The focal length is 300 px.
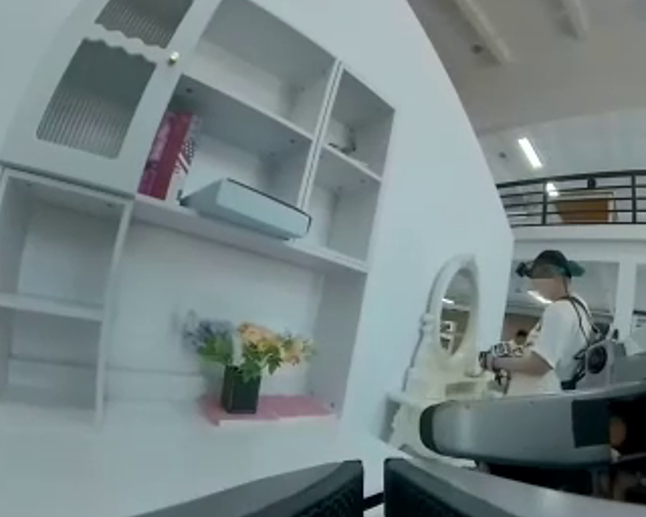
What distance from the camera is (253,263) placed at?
1.042 meters

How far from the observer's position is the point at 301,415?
87.0 centimetres

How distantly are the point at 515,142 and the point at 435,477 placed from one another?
20.695ft

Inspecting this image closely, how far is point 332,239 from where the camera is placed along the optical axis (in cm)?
119.4

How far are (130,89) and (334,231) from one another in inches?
31.42

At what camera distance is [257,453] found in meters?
0.633

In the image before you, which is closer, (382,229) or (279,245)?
(279,245)

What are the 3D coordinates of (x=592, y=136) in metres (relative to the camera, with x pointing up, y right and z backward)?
(2.310, 4.412, -3.957)

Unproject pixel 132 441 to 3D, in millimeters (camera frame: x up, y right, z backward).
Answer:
(-385, -442, -558)

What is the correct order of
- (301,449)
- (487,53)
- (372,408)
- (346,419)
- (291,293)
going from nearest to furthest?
(301,449) < (346,419) < (291,293) < (372,408) < (487,53)

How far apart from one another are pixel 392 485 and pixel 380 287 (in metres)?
1.329

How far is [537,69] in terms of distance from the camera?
4086 millimetres

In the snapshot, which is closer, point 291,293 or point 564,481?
point 564,481

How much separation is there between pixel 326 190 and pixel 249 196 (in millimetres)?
574

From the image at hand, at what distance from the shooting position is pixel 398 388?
4.790 ft

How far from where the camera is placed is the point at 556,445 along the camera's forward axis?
0.077 meters

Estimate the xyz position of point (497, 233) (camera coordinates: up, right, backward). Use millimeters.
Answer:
(238, 1354, -2174)

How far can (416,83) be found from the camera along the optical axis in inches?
62.87

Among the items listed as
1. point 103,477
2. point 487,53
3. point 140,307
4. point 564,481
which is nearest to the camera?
point 564,481

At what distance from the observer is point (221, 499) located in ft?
0.223

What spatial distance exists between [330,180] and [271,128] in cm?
32.6

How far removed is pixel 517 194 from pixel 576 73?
92.54 inches

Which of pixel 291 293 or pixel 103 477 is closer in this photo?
pixel 103 477
